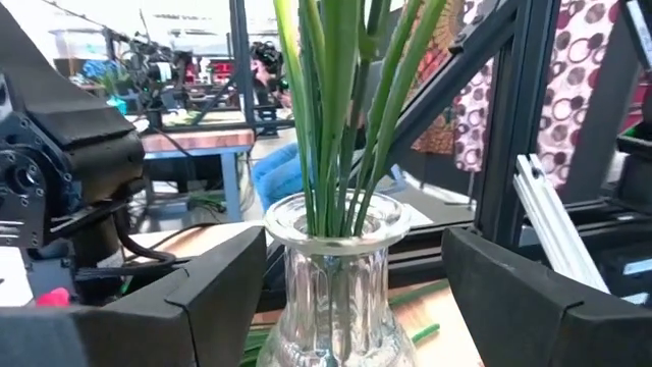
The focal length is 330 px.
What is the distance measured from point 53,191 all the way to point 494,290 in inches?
9.44

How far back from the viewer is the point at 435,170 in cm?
314.2

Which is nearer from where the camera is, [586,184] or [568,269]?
[568,269]

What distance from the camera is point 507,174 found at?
28.7cm

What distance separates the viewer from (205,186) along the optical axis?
2.251 metres

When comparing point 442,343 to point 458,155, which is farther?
point 458,155

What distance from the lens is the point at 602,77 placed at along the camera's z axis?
1.628m

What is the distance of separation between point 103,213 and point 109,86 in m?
1.898

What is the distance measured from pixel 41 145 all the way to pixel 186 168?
215.2 centimetres

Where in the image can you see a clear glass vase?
(336,275)

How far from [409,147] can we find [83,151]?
0.735ft

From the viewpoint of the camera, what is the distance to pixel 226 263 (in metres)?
0.076

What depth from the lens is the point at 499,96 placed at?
271mm

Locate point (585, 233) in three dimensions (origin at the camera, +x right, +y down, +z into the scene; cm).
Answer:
(26.8, 4.9, 34.0)

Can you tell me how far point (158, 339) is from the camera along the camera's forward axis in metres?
0.048

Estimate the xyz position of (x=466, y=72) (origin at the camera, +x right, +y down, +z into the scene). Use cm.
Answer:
(10.5, -8.7, 25.2)

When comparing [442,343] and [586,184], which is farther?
[586,184]

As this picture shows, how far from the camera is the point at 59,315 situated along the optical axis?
3.4 centimetres
